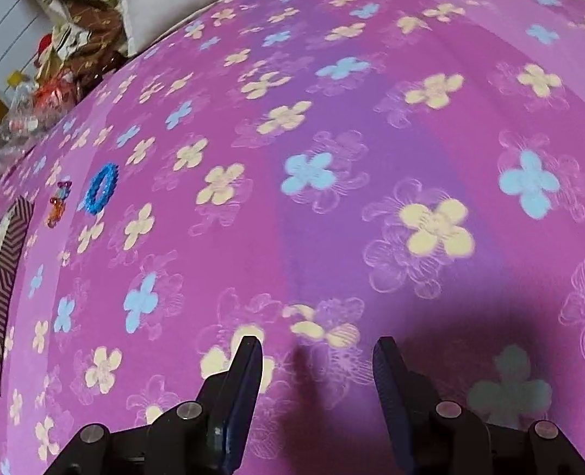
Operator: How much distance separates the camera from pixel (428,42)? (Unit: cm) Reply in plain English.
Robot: The range from the camera to pixel (428,42) is 24.8cm.
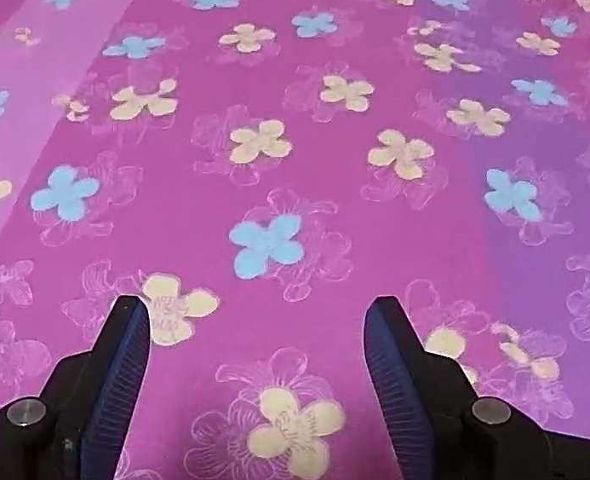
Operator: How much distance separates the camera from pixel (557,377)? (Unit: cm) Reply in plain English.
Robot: The range from the camera to pixel (557,377) is 21.8cm.
